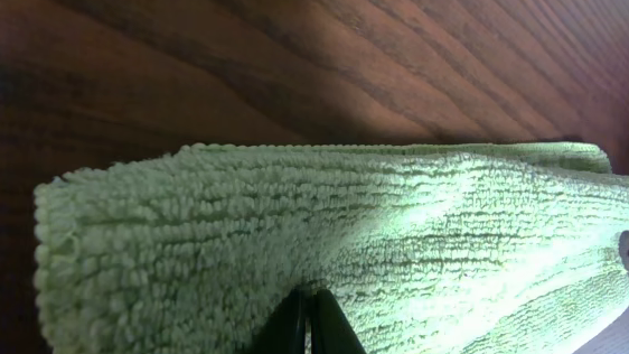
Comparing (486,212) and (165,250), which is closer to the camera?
(165,250)

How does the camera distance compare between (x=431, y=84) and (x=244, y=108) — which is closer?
(x=244, y=108)

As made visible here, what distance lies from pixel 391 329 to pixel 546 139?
145 millimetres

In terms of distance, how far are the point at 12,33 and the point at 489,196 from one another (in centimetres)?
14.2

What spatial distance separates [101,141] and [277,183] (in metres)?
0.04

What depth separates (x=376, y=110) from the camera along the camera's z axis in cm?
11.7

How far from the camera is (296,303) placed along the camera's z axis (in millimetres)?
83

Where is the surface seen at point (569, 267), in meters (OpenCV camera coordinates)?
(0.131, 0.046, 0.188)

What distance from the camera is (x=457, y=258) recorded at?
12.6 cm

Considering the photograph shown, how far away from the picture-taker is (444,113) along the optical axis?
0.14m

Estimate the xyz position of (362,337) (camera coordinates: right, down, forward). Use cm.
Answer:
(1.4, 4.7, 10.6)

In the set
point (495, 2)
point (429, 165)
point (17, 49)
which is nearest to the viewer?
point (17, 49)

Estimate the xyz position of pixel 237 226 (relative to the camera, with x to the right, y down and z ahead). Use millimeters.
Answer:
(-17, 11, 80)

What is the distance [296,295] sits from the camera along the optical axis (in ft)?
0.29

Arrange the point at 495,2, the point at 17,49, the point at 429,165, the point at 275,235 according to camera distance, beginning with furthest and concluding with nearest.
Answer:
the point at 495,2 → the point at 429,165 → the point at 275,235 → the point at 17,49

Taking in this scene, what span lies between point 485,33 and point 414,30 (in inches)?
1.75

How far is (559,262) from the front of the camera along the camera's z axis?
0.18 m

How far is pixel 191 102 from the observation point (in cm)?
8.2

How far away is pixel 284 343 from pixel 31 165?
0.06 metres

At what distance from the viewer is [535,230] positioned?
0.508 ft

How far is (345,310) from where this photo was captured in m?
0.10

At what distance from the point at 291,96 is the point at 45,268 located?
66 mm
